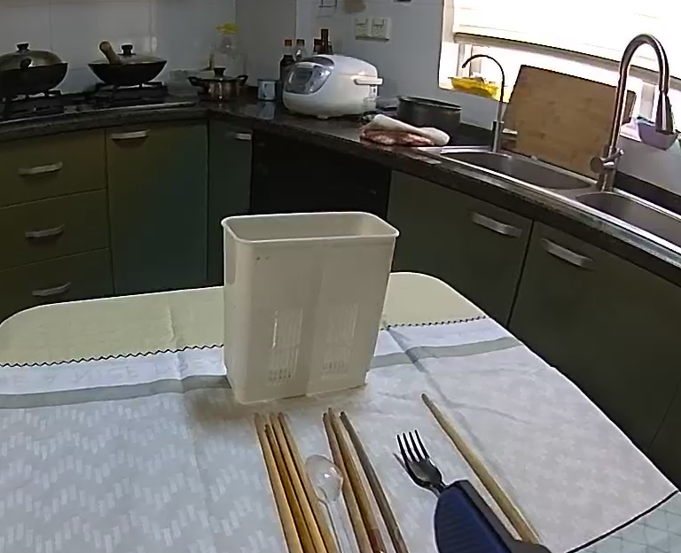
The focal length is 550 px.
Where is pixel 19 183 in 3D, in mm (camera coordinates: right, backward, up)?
(-1004, -1516, 325)

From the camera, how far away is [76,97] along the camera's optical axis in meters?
1.88

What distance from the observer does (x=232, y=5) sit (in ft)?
7.75

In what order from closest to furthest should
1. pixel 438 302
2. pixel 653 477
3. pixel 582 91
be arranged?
pixel 653 477, pixel 438 302, pixel 582 91

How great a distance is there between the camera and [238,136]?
70.53 inches

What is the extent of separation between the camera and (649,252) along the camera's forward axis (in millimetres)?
878

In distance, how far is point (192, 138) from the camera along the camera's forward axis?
1892 mm

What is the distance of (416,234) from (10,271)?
1317 mm

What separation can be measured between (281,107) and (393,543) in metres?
1.81

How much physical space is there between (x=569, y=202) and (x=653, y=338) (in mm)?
318

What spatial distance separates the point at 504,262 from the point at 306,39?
148.3 centimetres

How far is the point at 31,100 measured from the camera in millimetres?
1688

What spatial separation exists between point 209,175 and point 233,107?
276 mm

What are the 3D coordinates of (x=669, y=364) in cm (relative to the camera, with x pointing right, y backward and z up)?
(62.1, -86.8, -13.6)

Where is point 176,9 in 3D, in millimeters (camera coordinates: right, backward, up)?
(-667, -2177, 1227)

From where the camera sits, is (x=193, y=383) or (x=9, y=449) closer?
(x=9, y=449)

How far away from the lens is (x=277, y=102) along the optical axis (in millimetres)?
2108

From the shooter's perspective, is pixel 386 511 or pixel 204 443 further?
pixel 204 443

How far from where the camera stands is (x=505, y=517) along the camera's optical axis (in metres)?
0.39

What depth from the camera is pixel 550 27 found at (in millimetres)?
1507

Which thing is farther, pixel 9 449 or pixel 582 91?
pixel 582 91

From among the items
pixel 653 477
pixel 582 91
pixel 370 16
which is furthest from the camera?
pixel 370 16

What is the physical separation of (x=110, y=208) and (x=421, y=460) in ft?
5.38
